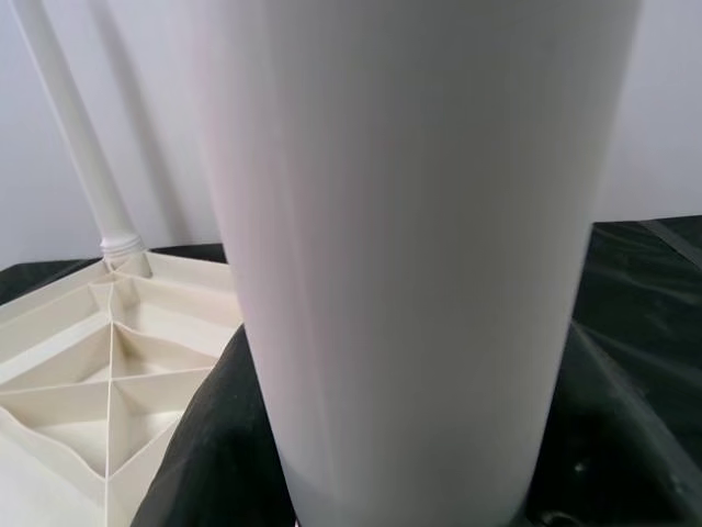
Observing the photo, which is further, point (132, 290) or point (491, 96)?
point (132, 290)

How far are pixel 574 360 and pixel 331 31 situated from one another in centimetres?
5.5

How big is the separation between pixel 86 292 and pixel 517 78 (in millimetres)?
480

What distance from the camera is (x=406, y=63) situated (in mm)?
39

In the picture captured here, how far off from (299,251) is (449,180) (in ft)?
0.058

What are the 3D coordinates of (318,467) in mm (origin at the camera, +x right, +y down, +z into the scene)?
(-4, 27, 58)

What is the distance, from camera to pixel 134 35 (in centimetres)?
52.3

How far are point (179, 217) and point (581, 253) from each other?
623 mm

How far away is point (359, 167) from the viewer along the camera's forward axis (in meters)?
0.043

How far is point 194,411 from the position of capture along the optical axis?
6.2 centimetres

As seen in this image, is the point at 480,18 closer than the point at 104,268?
Yes

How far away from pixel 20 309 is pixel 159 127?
11.09 inches

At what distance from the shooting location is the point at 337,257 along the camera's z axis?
48 mm

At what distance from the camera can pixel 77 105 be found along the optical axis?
1.419 feet

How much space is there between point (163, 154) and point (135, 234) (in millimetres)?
149

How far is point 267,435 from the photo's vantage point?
0.198 feet

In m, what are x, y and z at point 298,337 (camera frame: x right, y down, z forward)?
(-0.007, 0.010, 0.055)

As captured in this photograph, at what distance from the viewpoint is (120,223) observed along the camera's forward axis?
467 millimetres

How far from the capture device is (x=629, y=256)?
18.20 inches

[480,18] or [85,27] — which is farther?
[85,27]

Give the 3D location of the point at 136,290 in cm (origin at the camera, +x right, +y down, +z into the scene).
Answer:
(-22.1, 3.2, 45.2)
